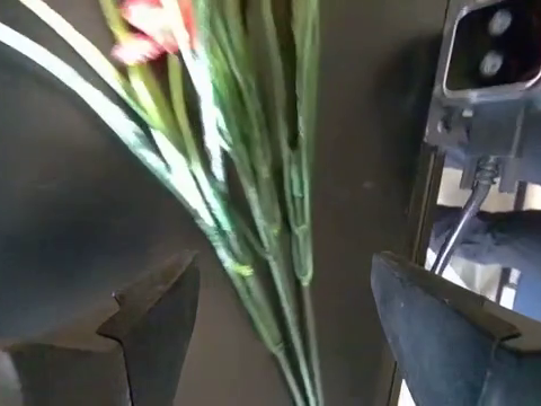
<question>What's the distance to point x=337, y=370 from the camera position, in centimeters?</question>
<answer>Depth: 18.0cm.</answer>
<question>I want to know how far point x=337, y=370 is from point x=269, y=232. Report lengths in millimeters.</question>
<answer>Straight line: 85mm.</answer>
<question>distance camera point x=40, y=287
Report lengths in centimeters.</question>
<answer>The depth is 11.9cm.</answer>
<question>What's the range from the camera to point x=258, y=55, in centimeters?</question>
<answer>Roughly 13.9cm.</answer>
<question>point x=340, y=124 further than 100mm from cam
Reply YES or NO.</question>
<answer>YES</answer>
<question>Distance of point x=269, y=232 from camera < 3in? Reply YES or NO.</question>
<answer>NO</answer>
